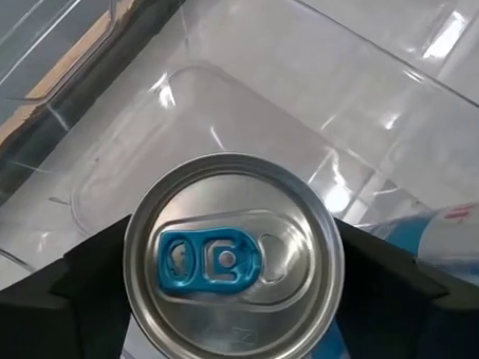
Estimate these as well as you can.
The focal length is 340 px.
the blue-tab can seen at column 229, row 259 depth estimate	7.4 cm.
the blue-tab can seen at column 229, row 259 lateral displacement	0.4 cm left.
